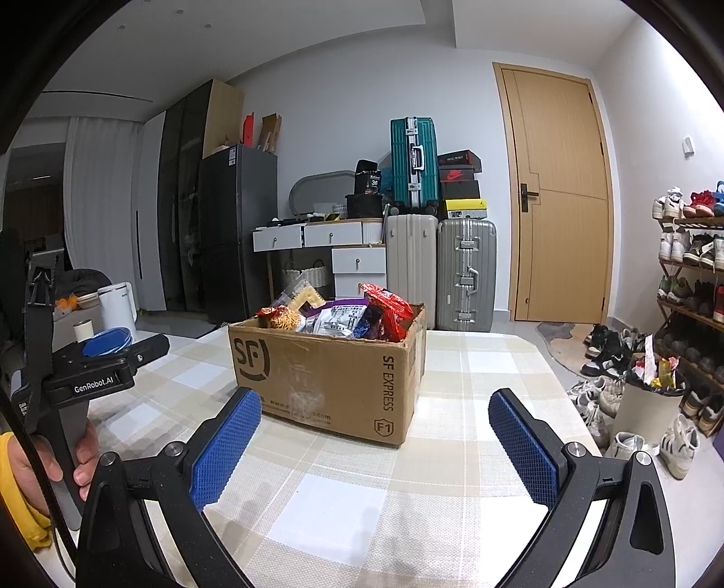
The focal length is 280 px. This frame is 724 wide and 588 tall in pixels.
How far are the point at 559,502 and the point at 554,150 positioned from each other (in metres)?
2.71

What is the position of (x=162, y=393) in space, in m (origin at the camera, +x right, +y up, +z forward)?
(-0.312, -0.119, 0.311)

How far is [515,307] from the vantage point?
2139mm

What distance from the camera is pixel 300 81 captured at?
6.475 feet

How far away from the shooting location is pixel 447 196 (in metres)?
1.68

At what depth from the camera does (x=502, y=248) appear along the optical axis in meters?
2.05

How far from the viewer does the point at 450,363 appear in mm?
425

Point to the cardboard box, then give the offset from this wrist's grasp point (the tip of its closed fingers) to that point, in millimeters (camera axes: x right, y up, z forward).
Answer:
(316, 375), offset (-54, -22, 122)

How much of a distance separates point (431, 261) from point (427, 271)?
66 millimetres

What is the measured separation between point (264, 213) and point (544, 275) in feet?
7.95

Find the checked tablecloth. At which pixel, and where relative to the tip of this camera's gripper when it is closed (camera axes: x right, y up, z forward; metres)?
(475,362), offset (0.164, -0.043, 0.294)

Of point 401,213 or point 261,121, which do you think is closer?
point 401,213

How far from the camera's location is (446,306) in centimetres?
168.6

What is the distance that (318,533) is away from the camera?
15.0 centimetres

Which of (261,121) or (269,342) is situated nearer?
(269,342)

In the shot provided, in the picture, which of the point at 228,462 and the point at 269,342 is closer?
the point at 228,462

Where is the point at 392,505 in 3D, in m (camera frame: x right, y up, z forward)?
(0.015, -0.150, 0.179)

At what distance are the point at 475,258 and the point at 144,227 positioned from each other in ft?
11.25

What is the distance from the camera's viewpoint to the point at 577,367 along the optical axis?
1247mm
